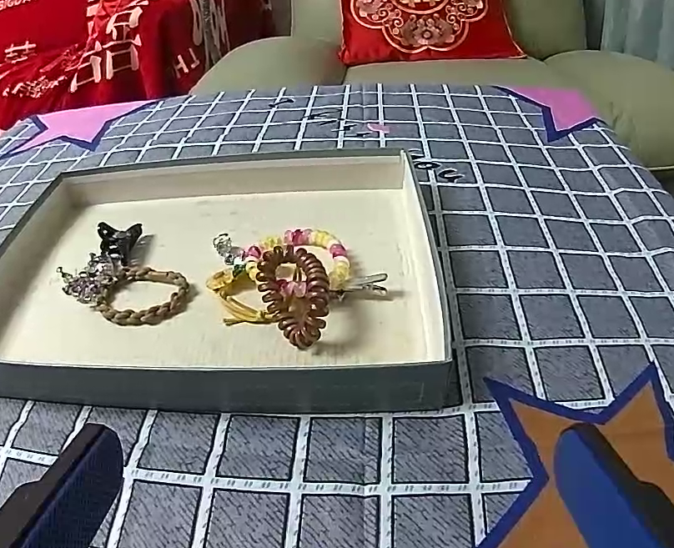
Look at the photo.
Query: How far is the spot at pixel (325,127) from me, looking through this camera?
A. 5.7 cm
B. 11.8 cm
C. 24.2 cm
D. 49.8 cm
Result: D.
Query: what is distance of the spot at pixel (450,29) to the camera
A. 52.4 cm
B. 100.8 cm
Result: B.
Query: how about the spot at pixel (98,340), is it farther than 44 cm from the camera
A. Yes
B. No
Result: B.
Query: camera-to-spot at pixel (336,62) minus camera-to-spot at pixel (89,174)?
A. 13.5 cm
B. 29.6 cm
C. 6.2 cm
D. 64.8 cm
Result: D.
Query: depth from camera for the spot at pixel (652,103)
A. 33.9 cm
B. 74.0 cm
C. 161.5 cm
Result: B.
Query: Quick one: depth of the spot at pixel (333,46)?
A. 50.8 cm
B. 110.5 cm
Result: B.
Query: Distance from the spot at pixel (450,29) to the spot at pixel (333,46)?
A. 57.0 cm
B. 27.2 cm
Result: B.
